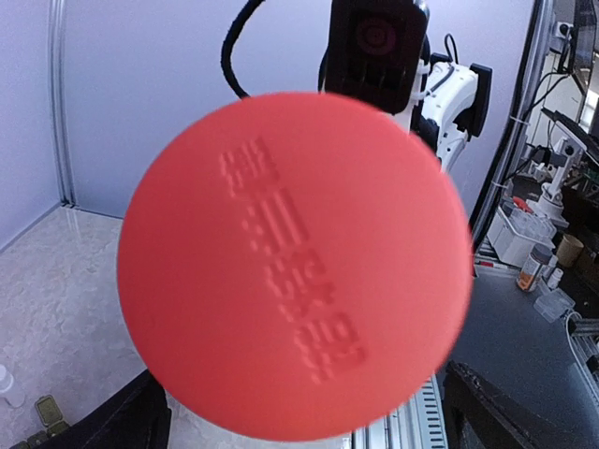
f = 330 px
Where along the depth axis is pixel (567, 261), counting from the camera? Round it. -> Pixel (567, 261) appears at a camera distance of 246 centimeters.
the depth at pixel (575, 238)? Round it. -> Pixel (575, 238) appears at a camera distance of 251 centimeters.
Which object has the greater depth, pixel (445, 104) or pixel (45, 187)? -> Out of pixel (445, 104) and pixel (45, 187), the one further from the camera is pixel (45, 187).
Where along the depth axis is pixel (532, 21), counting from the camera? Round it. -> Pixel (532, 21) is at a depth of 46 centimeters.
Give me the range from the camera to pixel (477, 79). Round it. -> The depth of pixel (477, 79) is 37 centimeters.
